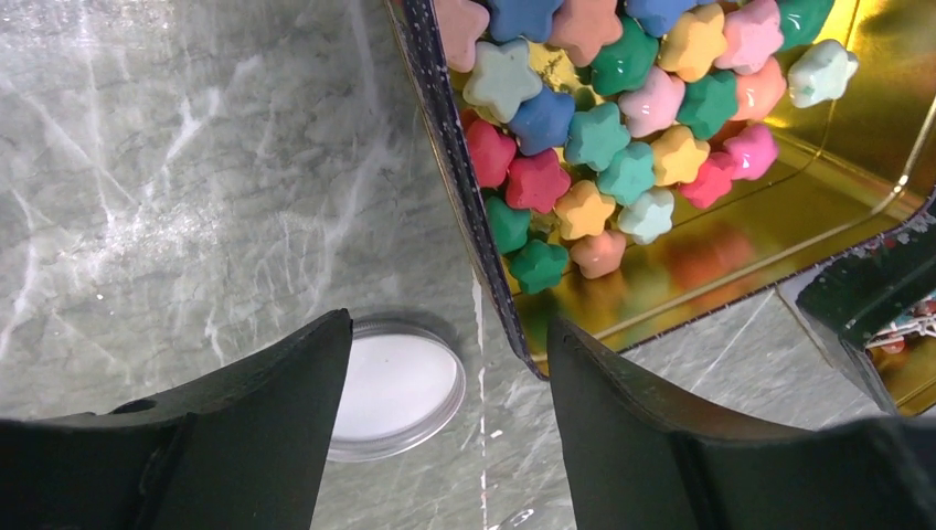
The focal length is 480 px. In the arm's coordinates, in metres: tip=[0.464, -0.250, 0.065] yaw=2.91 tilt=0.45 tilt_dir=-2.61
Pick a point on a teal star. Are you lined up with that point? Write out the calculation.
Teal star: at (599, 137)
Spot straight below the gripper: (411, 248)
Offset right in the image ≈ 0.062 m
Offset up in the image ≈ 0.045 m
Image right, in the arm's axes = (cos(yaw), sin(yaw)) = (cos(2.91), sin(2.91)) = (-0.973, 0.230)
Image up, in the arm's axes = (-sin(yaw), cos(yaw)) = (-0.230, -0.973)
Move = offset right × image right + offset up × image up = 0.062 × (-0.973, 0.230) + 0.045 × (-0.230, -0.973) = (-0.071, -0.030) m
New position = tip + move = (0.464, -0.250) + (-0.071, -0.030) = (0.393, -0.280) m
Length of the move = √((-0.071)² + (-0.030)²) = 0.077 m
Lined up (within 0.02 m)? 0.077 ≥ 0.02, so no
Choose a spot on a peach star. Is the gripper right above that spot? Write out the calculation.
Peach star: at (693, 46)
Spot straight below the gripper: (411, 248)
Offset right in the image ≈ 0.091 m
Offset up in the image ≈ 0.073 m
Image right, in the arm's axes = (cos(yaw), sin(yaw)) = (cos(2.91), sin(2.91)) = (-0.973, 0.230)
Image up, in the arm's axes = (-sin(yaw), cos(yaw)) = (-0.230, -0.973)
Move = offset right × image right + offset up × image up = 0.091 × (-0.973, 0.230) + 0.073 × (-0.230, -0.973) = (-0.105, -0.050) m
New position = tip + move = (0.464, -0.250) + (-0.105, -0.050) = (0.359, -0.300) m
Length of the move = √((-0.105)² + (-0.050)²) = 0.116 m
Lined up (within 0.02 m)? 0.116 ≥ 0.02, so no
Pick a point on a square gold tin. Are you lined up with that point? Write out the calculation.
Square gold tin: at (847, 184)
Spot straight below the gripper: (411, 248)
Offset right in the image ≈ 0.175 m
Offset up in the image ≈ 0.020 m
Image right, in the arm's axes = (cos(yaw), sin(yaw)) = (cos(2.91), sin(2.91)) = (-0.973, 0.230)
Image up, in the arm's axes = (-sin(yaw), cos(yaw)) = (-0.230, -0.973)
Move = offset right × image right + offset up × image up = 0.175 × (-0.973, 0.230) + 0.020 × (-0.230, -0.973) = (-0.175, 0.021) m
New position = tip + move = (0.464, -0.250) + (-0.175, 0.021) = (0.289, -0.229) m
Length of the move = √((-0.175)² + 0.021²) = 0.176 m
Lined up (within 0.02 m)? 0.176 ≥ 0.02, so no
